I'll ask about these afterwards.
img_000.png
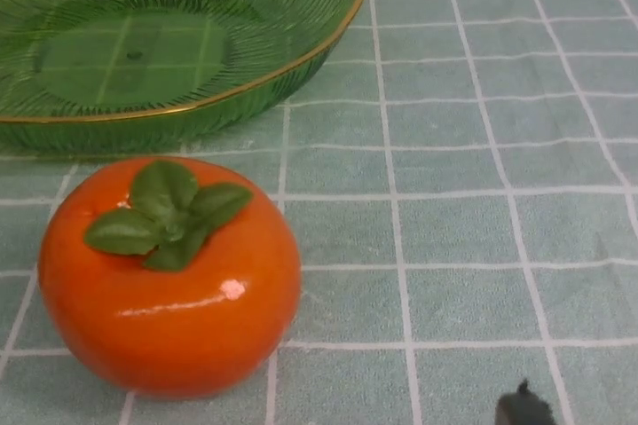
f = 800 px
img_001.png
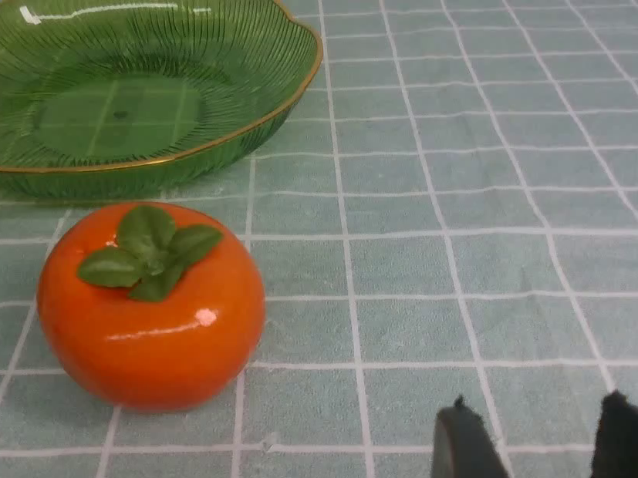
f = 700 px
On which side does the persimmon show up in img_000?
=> left
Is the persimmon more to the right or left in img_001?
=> left
